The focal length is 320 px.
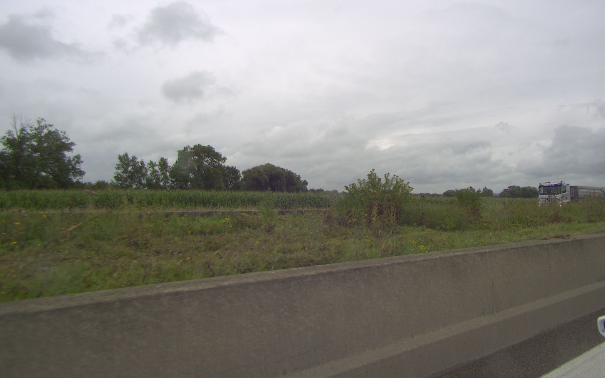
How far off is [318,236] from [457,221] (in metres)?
3.13

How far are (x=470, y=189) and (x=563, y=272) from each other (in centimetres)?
269

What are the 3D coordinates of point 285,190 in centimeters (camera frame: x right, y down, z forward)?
(-221, 24, 4263)

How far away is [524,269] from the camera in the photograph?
3.65 meters

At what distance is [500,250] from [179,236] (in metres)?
3.86

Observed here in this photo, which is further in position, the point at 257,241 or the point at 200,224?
the point at 200,224

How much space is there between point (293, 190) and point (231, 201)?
10598mm

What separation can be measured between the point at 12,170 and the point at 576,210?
96.5 metres

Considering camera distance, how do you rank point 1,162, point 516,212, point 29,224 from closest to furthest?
1. point 29,224
2. point 516,212
3. point 1,162

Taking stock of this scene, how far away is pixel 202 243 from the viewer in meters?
3.65

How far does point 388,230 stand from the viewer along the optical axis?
195 inches

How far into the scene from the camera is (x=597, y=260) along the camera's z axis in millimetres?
4668

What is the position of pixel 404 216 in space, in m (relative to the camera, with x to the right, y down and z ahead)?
(2.00, 0.52, 6.31)

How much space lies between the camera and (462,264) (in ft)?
10.2

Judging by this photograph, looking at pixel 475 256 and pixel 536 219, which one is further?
pixel 536 219

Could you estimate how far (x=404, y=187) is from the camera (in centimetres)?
615

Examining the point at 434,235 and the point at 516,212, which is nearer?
the point at 434,235

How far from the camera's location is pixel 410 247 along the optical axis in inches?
130

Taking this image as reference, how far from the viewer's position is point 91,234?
400 cm

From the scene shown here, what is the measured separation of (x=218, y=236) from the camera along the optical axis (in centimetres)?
407

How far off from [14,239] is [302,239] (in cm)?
305

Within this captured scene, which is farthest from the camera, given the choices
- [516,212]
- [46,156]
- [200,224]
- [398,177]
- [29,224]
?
[46,156]

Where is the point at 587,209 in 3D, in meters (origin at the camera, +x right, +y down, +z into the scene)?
(8.32, 0.56, 9.45)
